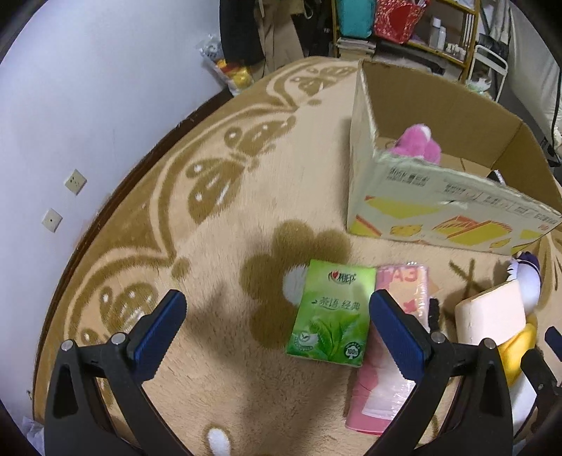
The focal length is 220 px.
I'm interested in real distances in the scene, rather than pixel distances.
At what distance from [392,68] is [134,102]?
1.019m

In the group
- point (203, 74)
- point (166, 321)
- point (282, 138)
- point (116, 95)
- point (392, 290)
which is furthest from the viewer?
point (203, 74)

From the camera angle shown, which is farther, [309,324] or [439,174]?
[309,324]

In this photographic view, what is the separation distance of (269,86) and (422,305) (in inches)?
17.78

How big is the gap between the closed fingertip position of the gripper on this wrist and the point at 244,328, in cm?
6.5

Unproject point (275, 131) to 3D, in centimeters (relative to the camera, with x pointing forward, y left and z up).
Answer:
(28.9, 0.4, 14.1)

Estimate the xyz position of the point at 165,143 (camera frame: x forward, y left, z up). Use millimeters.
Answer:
(957, 586, 446)

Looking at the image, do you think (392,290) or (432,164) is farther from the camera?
(392,290)

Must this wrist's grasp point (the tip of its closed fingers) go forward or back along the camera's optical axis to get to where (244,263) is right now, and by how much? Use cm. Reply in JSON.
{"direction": "forward", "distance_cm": 6.5}

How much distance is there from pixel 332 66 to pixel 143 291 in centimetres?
58.0

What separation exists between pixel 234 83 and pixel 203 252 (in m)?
1.093

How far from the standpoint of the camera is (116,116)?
2.150 feet

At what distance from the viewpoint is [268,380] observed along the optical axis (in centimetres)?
14.3

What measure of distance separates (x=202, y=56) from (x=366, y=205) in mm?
1192

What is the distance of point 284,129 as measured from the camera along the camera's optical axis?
0.268 meters

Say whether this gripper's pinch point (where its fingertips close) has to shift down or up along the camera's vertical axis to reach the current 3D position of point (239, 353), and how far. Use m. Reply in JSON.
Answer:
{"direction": "down", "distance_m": 0.068}

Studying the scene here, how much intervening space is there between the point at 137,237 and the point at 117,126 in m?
0.835

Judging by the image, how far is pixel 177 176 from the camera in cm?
27.3

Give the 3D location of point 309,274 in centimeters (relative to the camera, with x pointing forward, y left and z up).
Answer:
(15.8, -2.3, -3.4)

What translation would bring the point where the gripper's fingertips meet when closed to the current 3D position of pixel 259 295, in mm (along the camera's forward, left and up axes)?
(49, 16, -22)

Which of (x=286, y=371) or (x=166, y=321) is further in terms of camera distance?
(x=286, y=371)

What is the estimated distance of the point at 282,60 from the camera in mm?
862

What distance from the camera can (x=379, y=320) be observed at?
0.091m

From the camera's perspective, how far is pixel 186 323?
16.9cm

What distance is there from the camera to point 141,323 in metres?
0.069

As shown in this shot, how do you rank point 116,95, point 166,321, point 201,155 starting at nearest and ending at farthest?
point 166,321 < point 201,155 < point 116,95

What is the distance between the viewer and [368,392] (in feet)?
0.362
